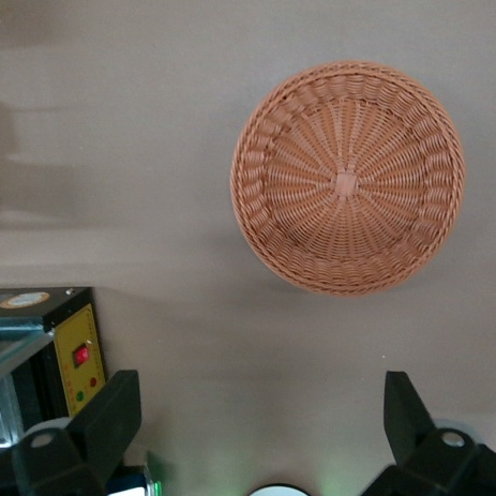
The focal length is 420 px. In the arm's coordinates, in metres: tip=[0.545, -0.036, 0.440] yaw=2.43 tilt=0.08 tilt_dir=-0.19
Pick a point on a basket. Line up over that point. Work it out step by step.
Basket: pixel (347, 177)
Where the gripper would land: (307, 219)
Gap right in the image ~ 0.054 m
Gap up in the image ~ 0.058 m
Image right, in the arm's axes = (cos(yaw), sin(yaw)) = (cos(2.43), sin(2.43)) = (-0.757, 0.653)
Image up, in the arm's axes = (-sin(yaw), cos(yaw)) = (-0.653, -0.757)
Move = gap right * image right + gap up * image up = 0.054 * (-0.757, 0.653) + 0.058 * (-0.653, -0.757) = (-0.079, -0.009) m
New position = tip + move = (0.545, -0.036) + (-0.079, -0.009) = (0.466, -0.045) m
Length of the move = sqrt((-0.079)**2 + (-0.009)**2) = 0.080 m
Lined up before moving (within 0.02 m)? 0.080 >= 0.02, so no
